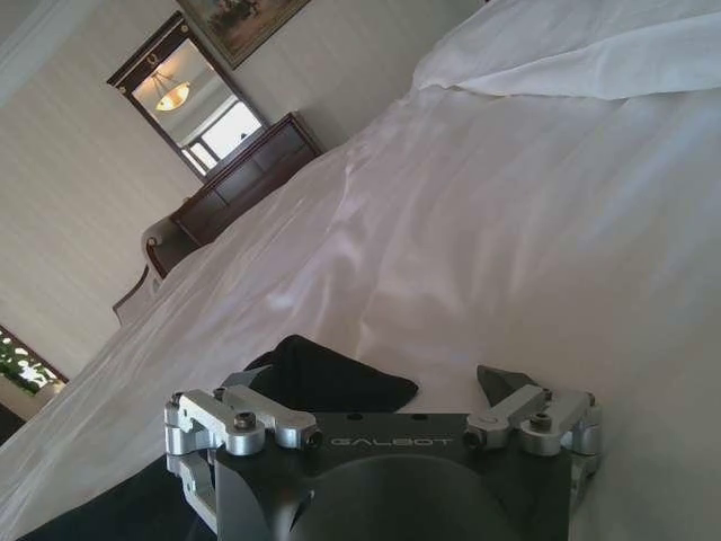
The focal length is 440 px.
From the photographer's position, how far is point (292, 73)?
3.272 metres

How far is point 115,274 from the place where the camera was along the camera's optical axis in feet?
12.352

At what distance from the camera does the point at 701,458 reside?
0.121m

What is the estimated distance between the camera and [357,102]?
3.360m

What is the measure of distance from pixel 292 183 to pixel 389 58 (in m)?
2.259

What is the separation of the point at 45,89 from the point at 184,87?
1024 mm

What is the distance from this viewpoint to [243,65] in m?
3.239

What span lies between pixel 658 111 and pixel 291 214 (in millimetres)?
652

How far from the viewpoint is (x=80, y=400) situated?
2.531ft

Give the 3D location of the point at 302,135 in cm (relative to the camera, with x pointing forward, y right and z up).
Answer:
(297.2, -35.5, 93.9)

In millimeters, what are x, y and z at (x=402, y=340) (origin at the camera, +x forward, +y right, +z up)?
(254, 27, -38)

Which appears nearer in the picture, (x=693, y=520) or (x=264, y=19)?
(x=693, y=520)

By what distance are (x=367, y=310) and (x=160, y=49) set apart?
3.554 meters

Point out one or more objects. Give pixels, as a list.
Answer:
- black cloth [326, 371]

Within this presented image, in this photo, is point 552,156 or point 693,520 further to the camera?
point 552,156

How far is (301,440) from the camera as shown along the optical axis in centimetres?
12.7

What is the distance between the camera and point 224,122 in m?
3.347

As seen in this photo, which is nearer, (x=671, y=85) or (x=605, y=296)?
(x=605, y=296)
